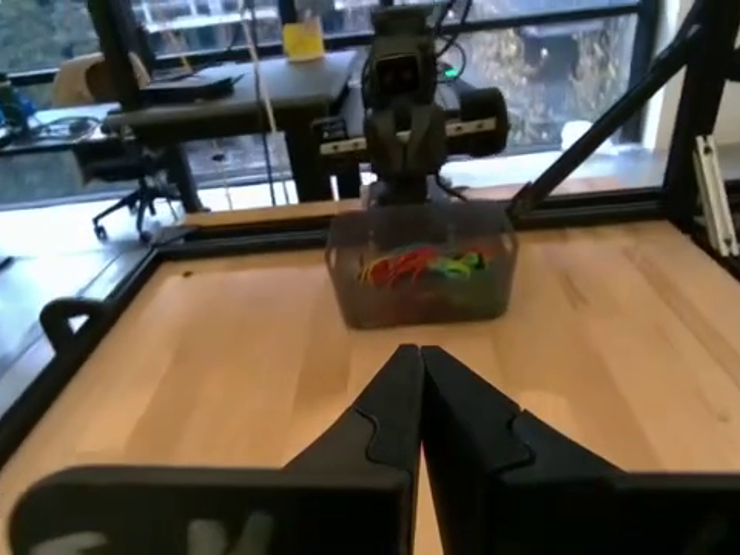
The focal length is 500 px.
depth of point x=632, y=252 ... 0.607m
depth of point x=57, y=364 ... 0.509m
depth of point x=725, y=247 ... 0.576m
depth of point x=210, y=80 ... 1.033m
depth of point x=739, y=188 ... 0.674m
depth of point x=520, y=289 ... 0.563m
